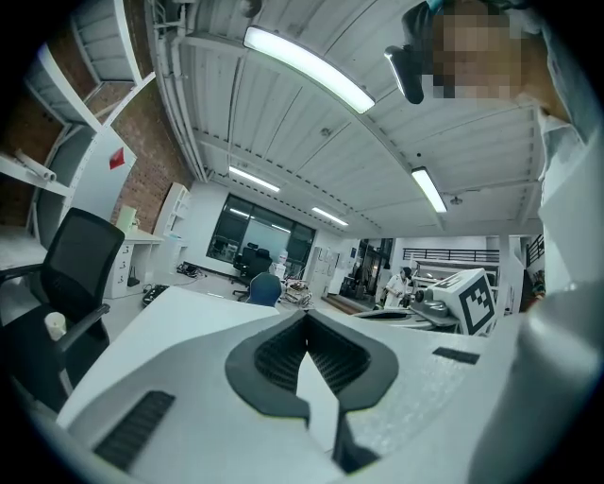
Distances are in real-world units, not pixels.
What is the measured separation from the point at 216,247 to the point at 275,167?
9.957 feet

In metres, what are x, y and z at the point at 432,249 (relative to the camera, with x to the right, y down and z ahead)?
(5.725, 0.389, 4.993)

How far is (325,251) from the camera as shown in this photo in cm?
517.1

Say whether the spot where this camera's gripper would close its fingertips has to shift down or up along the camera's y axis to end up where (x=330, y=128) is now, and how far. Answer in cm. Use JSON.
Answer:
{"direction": "up", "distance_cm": 160.4}

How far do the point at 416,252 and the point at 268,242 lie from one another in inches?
241.08

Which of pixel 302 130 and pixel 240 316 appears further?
pixel 302 130

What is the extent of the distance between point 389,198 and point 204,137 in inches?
160.81

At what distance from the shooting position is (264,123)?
1812mm

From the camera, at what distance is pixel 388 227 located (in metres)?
4.178

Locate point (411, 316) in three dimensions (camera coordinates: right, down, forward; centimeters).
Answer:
(13.7, 9.6, 14.2)

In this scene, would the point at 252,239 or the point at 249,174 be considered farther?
the point at 252,239

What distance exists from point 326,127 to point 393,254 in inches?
204.54

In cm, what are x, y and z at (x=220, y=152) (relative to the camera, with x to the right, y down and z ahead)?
(-192.9, -205.6, 276.3)

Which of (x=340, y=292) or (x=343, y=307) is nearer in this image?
(x=343, y=307)

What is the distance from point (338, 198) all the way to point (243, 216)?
3.048 meters

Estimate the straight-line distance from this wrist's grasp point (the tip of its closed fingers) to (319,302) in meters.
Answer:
4.721

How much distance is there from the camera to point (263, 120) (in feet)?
5.758

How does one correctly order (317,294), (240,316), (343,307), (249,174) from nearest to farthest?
(240,316) < (249,174) < (343,307) < (317,294)

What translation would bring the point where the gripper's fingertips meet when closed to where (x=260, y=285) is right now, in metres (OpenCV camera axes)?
(-0.579, 0.573, 1.749)

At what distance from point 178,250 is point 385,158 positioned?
14.588 ft

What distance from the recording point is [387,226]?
4.112 m

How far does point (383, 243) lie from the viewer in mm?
5162

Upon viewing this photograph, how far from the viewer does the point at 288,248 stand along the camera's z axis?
491.0 centimetres

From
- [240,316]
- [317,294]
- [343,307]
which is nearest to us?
[240,316]

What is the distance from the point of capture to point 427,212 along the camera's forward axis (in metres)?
2.611

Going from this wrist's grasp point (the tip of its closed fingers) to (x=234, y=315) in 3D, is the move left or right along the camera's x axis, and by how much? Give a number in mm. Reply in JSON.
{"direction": "left", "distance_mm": 329}

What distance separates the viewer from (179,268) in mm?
2807
